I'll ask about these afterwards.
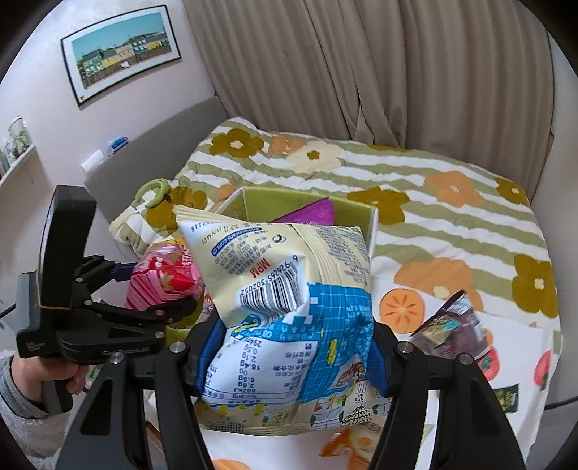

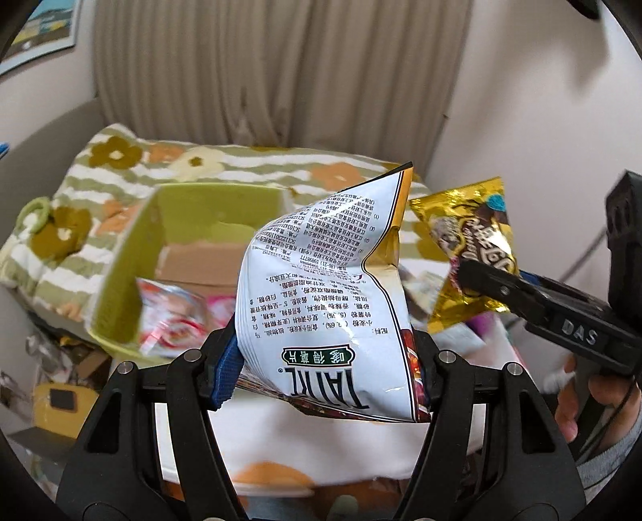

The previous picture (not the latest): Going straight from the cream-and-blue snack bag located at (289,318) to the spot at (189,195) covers 85.3 centimetres.
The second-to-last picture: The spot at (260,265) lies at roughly 8.6 centimetres from the camera.
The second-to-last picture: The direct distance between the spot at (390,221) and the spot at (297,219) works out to 43.5 centimetres.
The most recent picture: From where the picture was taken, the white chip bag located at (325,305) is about 8.4 centimetres away.
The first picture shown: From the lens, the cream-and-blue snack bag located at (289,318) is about 7.4 centimetres away.
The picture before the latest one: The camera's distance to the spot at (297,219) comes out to 25.7 centimetres.
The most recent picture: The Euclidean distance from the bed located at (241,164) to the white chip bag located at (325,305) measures 100.3 centimetres.
